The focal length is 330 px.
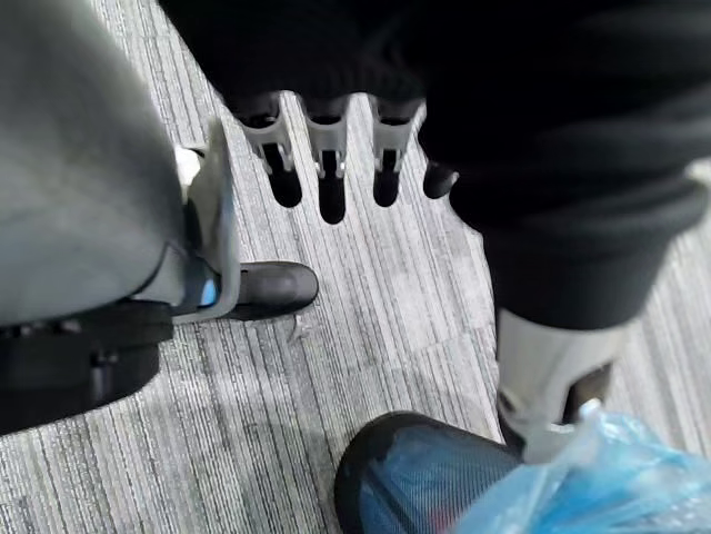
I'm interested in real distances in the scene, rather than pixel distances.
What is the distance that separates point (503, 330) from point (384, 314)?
411 mm

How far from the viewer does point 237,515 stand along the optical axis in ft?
1.236

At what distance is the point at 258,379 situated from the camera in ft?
1.334

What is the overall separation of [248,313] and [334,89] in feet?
1.152

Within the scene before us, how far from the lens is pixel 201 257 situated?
0.410 ft

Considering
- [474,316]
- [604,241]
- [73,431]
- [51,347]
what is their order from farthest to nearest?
1. [474,316]
2. [73,431]
3. [51,347]
4. [604,241]

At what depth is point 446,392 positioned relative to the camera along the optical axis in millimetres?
487

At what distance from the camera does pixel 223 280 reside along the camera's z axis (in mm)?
137

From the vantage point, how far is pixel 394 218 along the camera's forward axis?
0.507 m

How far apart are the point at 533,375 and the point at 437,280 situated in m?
0.452

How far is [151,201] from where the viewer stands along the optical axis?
8.8 cm

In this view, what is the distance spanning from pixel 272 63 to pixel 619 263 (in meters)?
0.071

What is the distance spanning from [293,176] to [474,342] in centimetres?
42.5

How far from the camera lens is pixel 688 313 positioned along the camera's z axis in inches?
25.41

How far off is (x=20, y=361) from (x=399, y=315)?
0.439m

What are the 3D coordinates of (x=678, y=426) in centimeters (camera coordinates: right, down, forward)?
(55.4, 26.4, 59.4)

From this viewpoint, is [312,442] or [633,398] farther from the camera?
[633,398]

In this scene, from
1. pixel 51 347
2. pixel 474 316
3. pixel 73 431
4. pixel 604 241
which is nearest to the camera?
pixel 604 241

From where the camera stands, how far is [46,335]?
6.7 cm

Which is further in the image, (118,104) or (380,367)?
(380,367)

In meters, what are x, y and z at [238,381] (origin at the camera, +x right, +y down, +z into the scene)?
(-0.151, 0.122, 0.399)

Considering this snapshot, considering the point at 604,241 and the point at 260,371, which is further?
the point at 260,371

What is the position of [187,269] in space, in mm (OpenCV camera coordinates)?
(-60, -3, 113)
